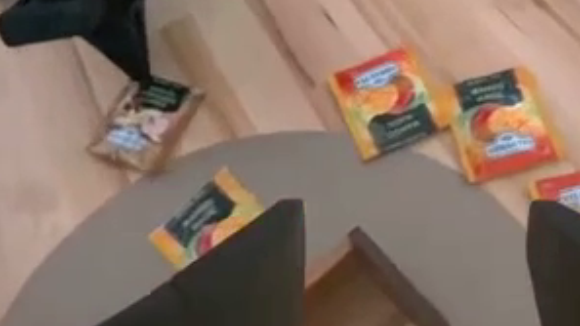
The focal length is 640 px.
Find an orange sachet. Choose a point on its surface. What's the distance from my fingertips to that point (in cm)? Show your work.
Where the fingertips would meet: at (425, 227), depth ≈ 10.9 cm
Orange sachet: at (506, 137), depth ≈ 41.4 cm
Ahead = object depth - fingertip depth = 41.4 - 10.9 = 30.5 cm
Right of the fingertips ≈ 8.3 cm
Down from the fingertips ≈ -0.7 cm
Distance = sqrt(ahead^2 + right^2 + down^2) = sqrt(30.5^2 + 8.3^2 + (-0.7)^2) = 31.6 cm
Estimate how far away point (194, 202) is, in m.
0.42
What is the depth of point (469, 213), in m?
0.40
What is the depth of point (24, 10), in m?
0.36
